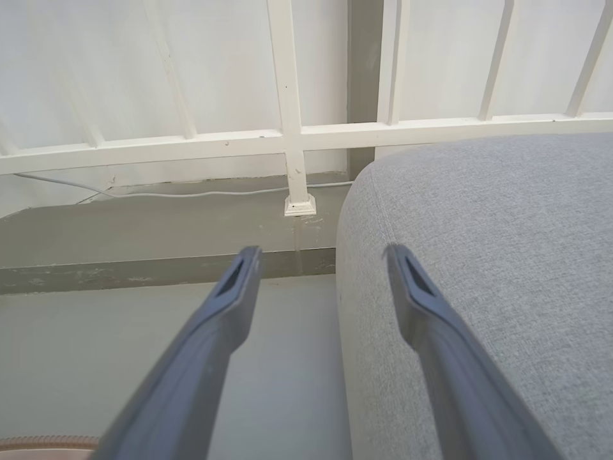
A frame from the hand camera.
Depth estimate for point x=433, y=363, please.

Along the camera's viewing axis, point x=433, y=363 is 7.2 centimetres out.

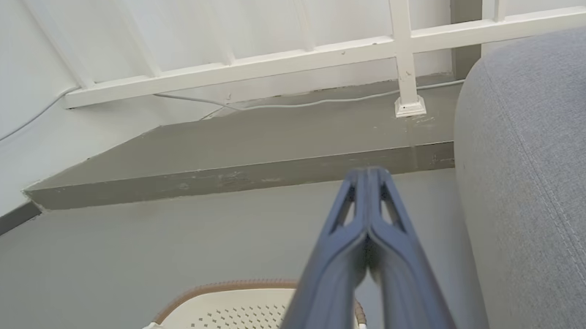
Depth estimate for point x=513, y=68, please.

Along the camera's viewing axis, point x=513, y=68 is 38.1 centimetres out.

